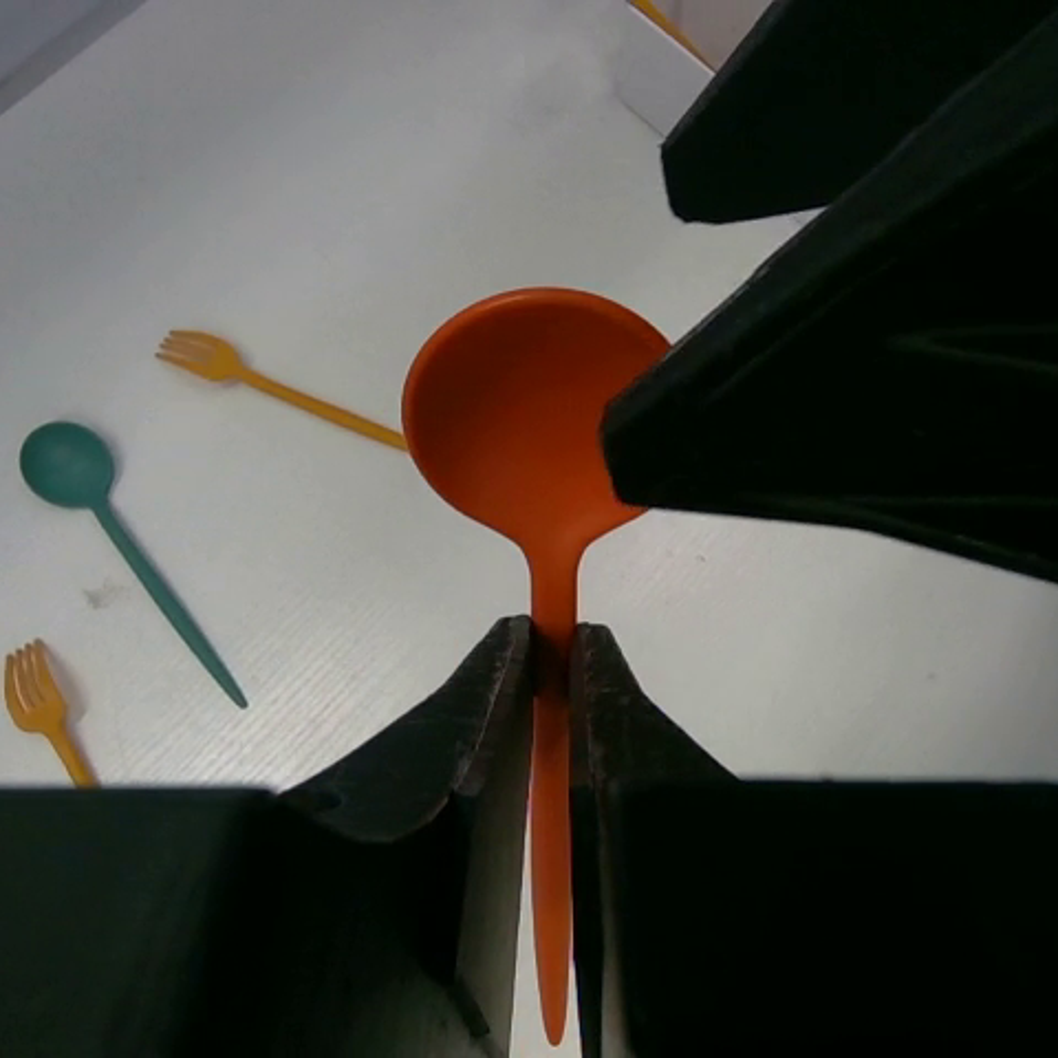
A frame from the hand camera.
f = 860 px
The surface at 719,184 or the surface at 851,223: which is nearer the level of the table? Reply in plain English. It's the surface at 719,184.
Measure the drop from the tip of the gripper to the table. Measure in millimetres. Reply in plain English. The tips are 282 millimetres up.
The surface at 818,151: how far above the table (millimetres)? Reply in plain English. Its height is 324 millimetres.
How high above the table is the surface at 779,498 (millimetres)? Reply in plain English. Its height is 347 millimetres.
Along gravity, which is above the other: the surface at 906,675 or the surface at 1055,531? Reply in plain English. It's the surface at 1055,531.
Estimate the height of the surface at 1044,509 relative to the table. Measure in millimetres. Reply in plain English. It's 354 millimetres up.
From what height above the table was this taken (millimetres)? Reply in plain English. It's 431 millimetres up.
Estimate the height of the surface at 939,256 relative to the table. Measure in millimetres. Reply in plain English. It's 374 millimetres up.
